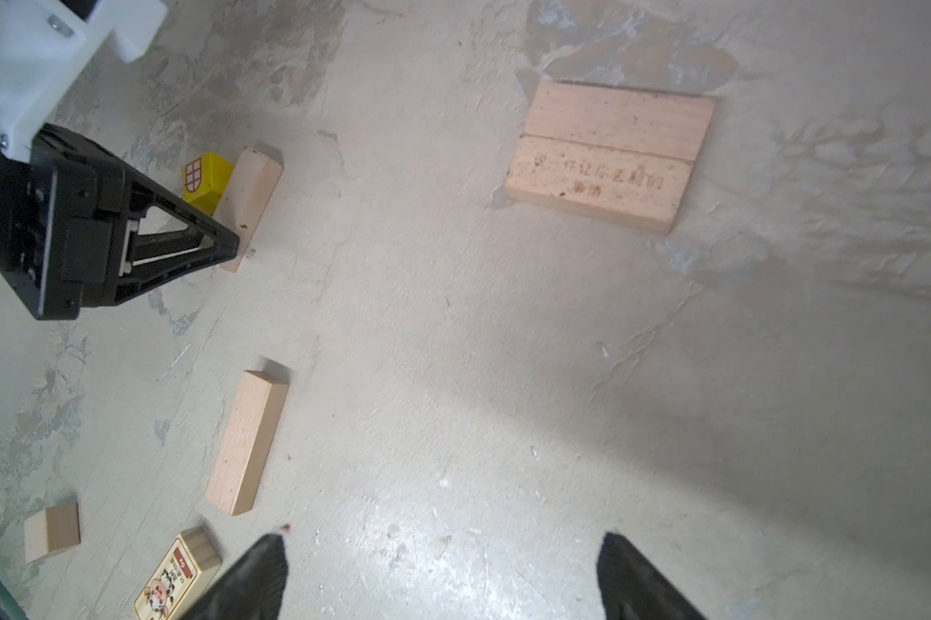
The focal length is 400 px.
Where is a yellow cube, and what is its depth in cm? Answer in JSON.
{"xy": [207, 172], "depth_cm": 26.7}
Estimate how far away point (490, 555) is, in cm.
18.5
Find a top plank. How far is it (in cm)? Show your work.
Location: (644, 123)
Edges: (533, 102), (705, 131)
Size in pixels = sqrt((705 - 533)^2 + (131 - 102)^2) = 174 px
Actual size: about 7.4 cm
Distance = focal length * actual size / size in pixels = 400 * 7.4 / 174 = 17.0 cm
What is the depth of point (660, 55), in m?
0.185
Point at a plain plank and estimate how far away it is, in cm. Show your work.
Location: (261, 393)
Edges: (224, 511), (267, 375)
Size in pixels = sqrt((267 - 224)^2 + (511 - 375)^2) = 143 px
Actual size: about 7.8 cm
Distance = focal length * actual size / size in pixels = 400 * 7.8 / 143 = 21.8 cm
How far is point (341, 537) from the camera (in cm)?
21.6
